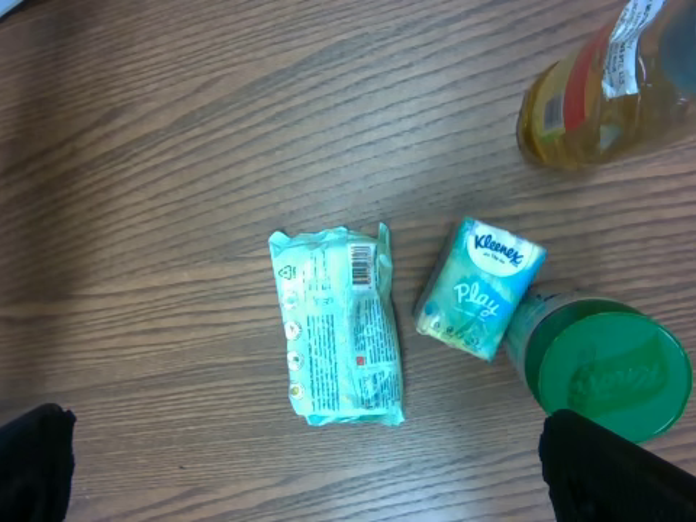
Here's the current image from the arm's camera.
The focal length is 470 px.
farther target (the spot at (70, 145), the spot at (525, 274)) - the spot at (70, 145)
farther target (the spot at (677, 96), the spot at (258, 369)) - the spot at (258, 369)
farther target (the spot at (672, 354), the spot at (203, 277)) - the spot at (203, 277)
